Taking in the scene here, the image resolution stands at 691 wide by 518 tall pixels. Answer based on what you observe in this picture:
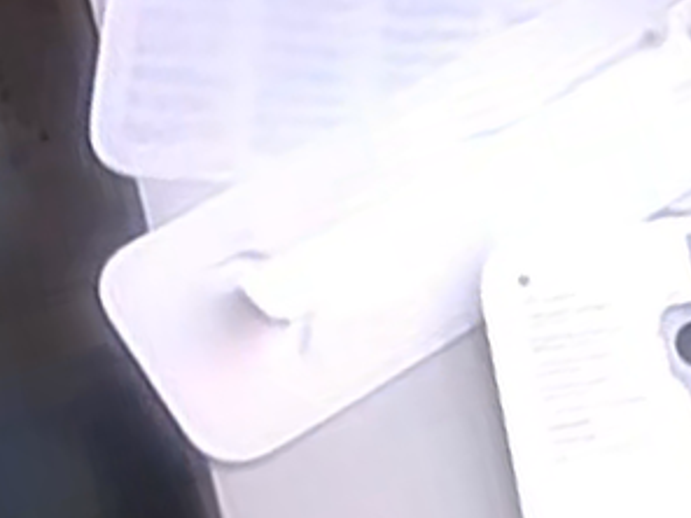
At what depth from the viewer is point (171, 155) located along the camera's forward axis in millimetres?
485

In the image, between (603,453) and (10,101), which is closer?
(603,453)

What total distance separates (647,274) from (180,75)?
14.5 centimetres

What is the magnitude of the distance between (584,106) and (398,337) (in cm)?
9.0

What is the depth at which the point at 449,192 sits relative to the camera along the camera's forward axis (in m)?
0.47

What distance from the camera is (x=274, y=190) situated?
478 mm

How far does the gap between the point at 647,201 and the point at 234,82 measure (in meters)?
0.12

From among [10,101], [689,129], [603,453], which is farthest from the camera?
[10,101]

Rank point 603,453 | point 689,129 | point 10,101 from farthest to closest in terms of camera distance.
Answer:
1. point 10,101
2. point 689,129
3. point 603,453

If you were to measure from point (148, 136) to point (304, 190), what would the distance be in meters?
0.05

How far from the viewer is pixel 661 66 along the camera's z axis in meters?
0.49

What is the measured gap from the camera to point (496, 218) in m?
0.47

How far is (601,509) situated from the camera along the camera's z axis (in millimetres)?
427

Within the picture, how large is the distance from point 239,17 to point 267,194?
0.189ft

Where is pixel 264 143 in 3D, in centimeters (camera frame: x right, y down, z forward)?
(-2.3, -3.3, 48.6)

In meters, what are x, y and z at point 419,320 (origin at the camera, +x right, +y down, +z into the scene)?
(0.020, 0.017, 0.457)

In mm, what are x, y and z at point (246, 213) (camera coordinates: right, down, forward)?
(-27, -13, 473)

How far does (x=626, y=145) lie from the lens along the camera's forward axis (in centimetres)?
48.0

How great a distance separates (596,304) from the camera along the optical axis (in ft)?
1.49

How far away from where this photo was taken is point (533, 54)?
49.4 cm

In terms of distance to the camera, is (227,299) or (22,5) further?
(22,5)

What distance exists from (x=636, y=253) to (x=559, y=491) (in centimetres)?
7.3

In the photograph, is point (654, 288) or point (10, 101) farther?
point (10, 101)
